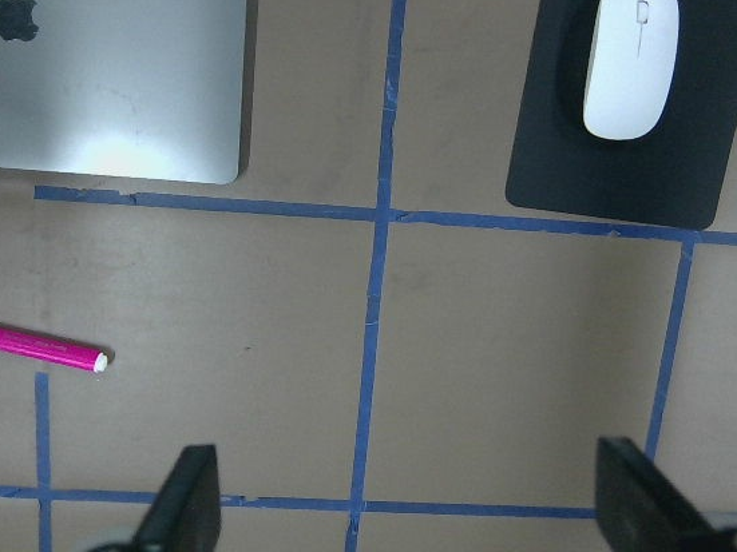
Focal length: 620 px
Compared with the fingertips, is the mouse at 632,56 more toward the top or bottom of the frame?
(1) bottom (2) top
2

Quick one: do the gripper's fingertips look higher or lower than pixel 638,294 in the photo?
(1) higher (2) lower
2

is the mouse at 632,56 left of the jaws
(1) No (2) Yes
1

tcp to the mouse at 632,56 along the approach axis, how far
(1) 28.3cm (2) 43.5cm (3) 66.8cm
1

